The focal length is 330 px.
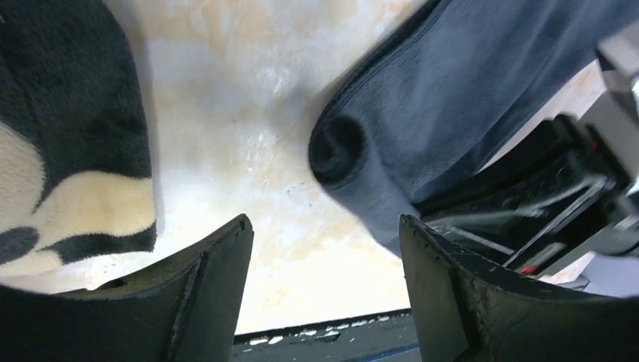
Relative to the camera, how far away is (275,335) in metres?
0.268

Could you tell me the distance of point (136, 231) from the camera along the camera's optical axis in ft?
0.504

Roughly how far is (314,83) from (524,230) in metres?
0.159

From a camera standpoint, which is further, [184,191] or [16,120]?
[184,191]

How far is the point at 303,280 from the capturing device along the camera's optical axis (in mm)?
250

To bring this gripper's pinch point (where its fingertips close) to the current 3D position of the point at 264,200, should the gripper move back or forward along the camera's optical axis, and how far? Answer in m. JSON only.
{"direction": "forward", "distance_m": 0.048}

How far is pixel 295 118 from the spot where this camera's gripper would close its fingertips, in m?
0.064

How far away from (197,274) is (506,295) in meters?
0.072

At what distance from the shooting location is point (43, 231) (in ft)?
0.417

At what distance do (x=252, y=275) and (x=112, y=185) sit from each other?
11.3 centimetres

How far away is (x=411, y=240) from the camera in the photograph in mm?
128

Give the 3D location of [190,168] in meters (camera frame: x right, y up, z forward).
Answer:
(-0.069, 0.006, 0.166)

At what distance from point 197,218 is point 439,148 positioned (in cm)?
16.7

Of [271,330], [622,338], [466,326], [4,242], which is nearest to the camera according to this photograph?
[622,338]

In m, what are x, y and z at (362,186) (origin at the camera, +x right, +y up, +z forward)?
(0.023, -0.003, 0.200)

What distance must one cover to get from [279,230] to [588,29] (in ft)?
0.880

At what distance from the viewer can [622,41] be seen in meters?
0.154

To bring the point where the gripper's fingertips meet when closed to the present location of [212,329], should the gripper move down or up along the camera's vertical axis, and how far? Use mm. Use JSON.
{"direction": "down", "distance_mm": 25}

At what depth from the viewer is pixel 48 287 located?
163mm

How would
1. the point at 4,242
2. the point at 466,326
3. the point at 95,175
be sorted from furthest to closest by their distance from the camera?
the point at 95,175 > the point at 4,242 > the point at 466,326

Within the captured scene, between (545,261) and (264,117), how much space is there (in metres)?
0.198

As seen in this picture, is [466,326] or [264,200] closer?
[466,326]

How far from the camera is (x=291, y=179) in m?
0.199

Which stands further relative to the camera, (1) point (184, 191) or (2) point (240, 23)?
(1) point (184, 191)

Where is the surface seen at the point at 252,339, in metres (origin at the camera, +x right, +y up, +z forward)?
(-0.057, -0.126, 0.257)

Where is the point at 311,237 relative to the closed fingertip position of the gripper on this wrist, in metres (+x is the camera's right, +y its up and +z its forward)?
(-0.009, -0.021, 0.083)

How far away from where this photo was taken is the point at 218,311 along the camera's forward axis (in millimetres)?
102
